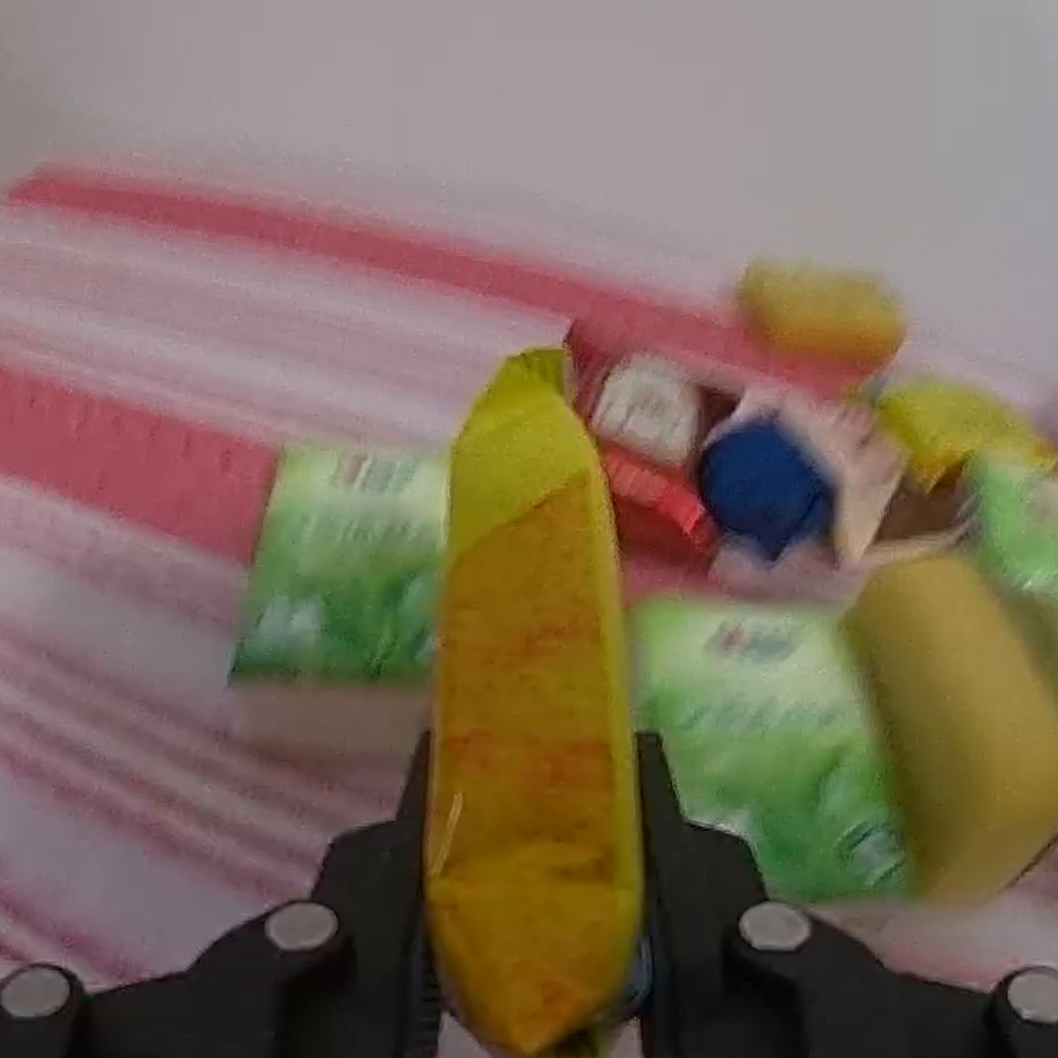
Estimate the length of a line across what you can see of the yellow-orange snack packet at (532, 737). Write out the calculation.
True span ~ 2.2 cm
Edges: (432, 737), (632, 737)
Span in the image = 632 - 432 = 200 px
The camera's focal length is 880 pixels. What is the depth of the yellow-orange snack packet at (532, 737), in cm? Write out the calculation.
Distance from the camera = focal length * true span / span in the image = 880 * 2.2 / 200 = 9.7 cm
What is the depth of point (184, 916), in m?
0.140
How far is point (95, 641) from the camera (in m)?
0.182
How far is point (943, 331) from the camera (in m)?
0.394
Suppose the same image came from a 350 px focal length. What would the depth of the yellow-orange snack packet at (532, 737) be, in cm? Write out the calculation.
Distance from the camera = focal length * true span / span in the image = 350 * 2.2 / 200 = 3.9 cm
